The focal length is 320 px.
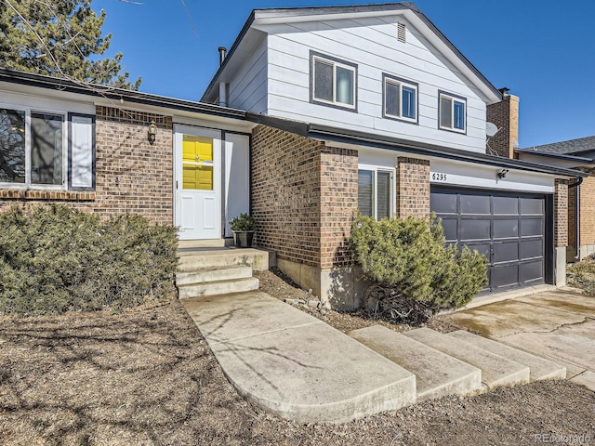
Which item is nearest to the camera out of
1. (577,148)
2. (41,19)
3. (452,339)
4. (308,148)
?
(452,339)

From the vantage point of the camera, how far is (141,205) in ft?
20.5

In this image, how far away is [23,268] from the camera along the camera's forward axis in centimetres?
381

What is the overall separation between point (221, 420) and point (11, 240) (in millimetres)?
3513

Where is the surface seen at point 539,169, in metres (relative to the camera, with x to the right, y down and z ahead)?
(6.04, -1.33, 7.87)

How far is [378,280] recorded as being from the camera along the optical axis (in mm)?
4906

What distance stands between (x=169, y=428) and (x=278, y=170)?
5.09 m

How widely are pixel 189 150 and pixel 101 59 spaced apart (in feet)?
33.1

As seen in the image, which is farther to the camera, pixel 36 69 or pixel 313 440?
pixel 36 69

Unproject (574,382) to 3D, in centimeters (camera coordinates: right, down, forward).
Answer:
(316, 182, 360)

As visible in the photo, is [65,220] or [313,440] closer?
[313,440]

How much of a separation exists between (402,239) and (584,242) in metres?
11.6

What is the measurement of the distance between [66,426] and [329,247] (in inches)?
155

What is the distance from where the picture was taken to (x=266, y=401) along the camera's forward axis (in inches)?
90.3

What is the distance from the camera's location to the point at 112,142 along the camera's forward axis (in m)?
6.00

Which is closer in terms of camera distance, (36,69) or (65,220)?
(65,220)

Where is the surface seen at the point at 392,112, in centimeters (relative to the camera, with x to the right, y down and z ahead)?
(274, -317, 909)

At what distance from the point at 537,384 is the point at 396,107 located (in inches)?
303

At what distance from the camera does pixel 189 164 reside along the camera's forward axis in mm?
7152

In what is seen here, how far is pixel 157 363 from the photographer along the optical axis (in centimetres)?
283

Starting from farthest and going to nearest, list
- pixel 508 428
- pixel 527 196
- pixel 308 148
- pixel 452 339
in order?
pixel 527 196 → pixel 308 148 → pixel 452 339 → pixel 508 428

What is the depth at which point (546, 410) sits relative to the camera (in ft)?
9.60

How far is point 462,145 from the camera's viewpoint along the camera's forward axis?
1050 centimetres
